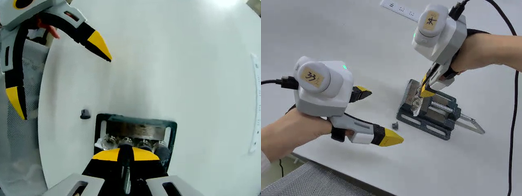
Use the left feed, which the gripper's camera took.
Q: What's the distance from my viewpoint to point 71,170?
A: 18.2 centimetres
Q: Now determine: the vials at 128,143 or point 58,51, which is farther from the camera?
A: point 58,51
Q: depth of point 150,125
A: 14.1 centimetres
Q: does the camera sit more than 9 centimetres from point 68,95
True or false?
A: true
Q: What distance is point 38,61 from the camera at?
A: 20.0 centimetres
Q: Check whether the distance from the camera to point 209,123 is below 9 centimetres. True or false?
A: false
